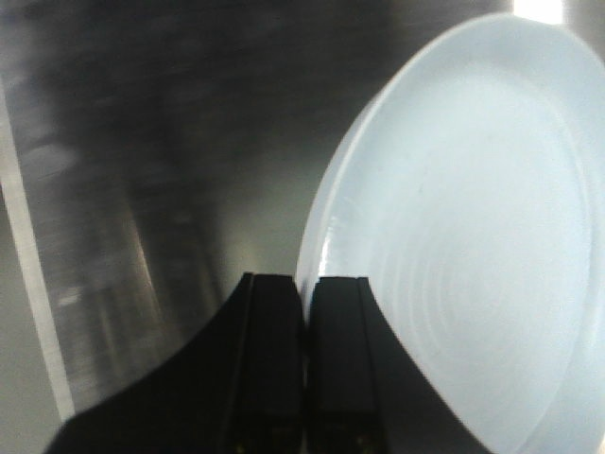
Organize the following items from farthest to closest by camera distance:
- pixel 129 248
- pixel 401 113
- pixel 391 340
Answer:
1. pixel 129 248
2. pixel 401 113
3. pixel 391 340

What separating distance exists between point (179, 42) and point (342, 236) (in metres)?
0.16

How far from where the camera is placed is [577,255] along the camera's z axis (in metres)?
0.19

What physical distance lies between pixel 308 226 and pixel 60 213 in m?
0.14

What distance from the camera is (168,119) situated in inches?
9.21

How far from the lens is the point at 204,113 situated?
238 mm

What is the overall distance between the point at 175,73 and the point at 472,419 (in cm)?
20.0

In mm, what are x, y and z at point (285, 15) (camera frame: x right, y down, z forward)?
(-3, -104, 256)

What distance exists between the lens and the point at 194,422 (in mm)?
63

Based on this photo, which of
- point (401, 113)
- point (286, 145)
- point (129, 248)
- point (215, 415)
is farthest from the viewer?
point (286, 145)

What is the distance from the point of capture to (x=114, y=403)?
0.07 metres

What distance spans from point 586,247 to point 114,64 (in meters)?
0.23

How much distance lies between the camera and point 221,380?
0.241 ft

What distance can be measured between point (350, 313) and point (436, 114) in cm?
8.3

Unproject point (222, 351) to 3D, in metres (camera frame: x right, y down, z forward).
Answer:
(-0.012, 0.025, 0.082)

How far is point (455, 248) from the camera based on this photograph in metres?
0.16

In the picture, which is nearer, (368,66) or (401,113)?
(401,113)

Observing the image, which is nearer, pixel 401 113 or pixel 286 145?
pixel 401 113

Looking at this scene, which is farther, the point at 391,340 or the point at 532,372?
the point at 532,372

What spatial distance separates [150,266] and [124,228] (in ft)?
0.07

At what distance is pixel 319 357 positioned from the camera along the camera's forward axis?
0.279ft

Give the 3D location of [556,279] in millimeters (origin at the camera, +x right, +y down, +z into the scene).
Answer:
(106, 29, 189)

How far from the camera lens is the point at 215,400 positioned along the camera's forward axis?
2.69 inches
